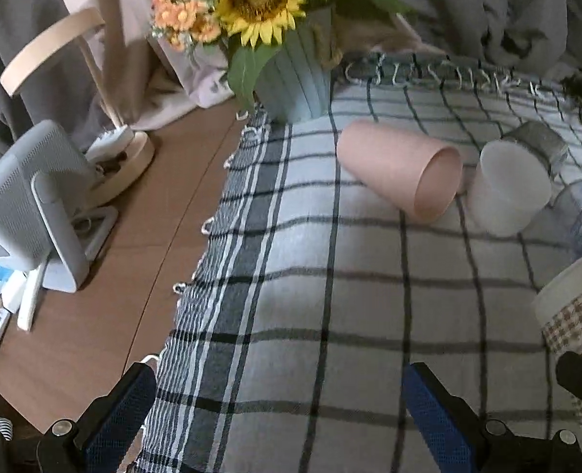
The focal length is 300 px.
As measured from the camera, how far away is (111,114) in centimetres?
47.0

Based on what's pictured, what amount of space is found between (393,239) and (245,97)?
211mm

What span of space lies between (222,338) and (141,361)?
83 millimetres

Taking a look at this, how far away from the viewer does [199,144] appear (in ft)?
1.428

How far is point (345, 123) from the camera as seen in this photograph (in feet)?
1.222

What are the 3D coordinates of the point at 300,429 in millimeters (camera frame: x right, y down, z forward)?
(7, 122, 162)

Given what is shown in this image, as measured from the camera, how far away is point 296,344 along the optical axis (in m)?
0.201

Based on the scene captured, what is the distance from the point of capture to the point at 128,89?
0.493 metres

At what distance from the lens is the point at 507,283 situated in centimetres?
19.2

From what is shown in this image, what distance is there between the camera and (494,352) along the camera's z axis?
163 mm

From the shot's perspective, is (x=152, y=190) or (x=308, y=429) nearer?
(x=308, y=429)

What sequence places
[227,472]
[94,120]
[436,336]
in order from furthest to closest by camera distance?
[94,120] → [436,336] → [227,472]

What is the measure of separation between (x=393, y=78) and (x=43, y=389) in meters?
0.657

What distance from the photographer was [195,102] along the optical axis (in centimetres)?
53.3

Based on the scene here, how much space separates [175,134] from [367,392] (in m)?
0.501

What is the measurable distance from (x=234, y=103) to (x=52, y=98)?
432 mm

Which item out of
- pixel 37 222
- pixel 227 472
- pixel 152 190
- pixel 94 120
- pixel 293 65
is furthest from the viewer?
pixel 94 120

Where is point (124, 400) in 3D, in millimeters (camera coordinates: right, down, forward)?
(-52, 49, 72)

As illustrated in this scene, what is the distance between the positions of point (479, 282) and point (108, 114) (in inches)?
25.63

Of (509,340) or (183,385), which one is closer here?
(509,340)

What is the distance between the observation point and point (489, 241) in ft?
0.721

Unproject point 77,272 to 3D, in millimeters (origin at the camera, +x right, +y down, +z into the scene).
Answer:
(-244, 32, 277)

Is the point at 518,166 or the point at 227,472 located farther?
the point at 518,166
